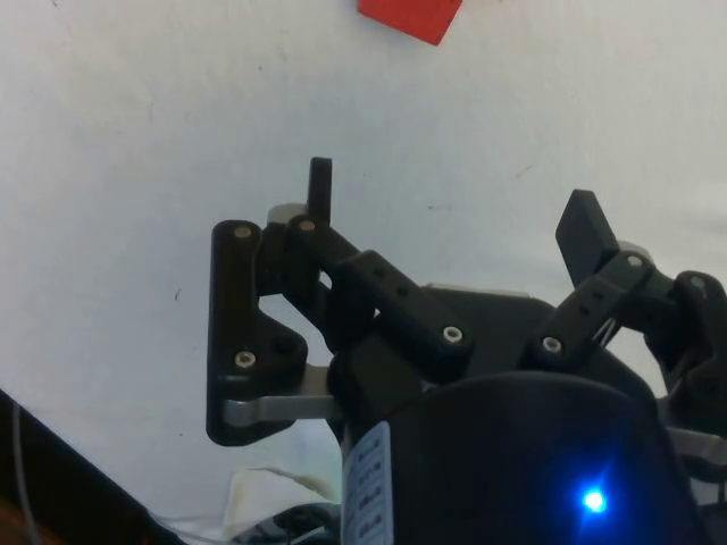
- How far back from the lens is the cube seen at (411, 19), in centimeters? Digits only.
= 37.1
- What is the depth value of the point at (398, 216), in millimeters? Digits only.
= 529
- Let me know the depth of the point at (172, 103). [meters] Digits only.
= 0.457
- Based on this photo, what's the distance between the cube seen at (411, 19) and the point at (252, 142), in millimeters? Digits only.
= 155
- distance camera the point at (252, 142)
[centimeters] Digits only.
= 47.9
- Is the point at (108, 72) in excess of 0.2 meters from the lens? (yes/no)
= Yes
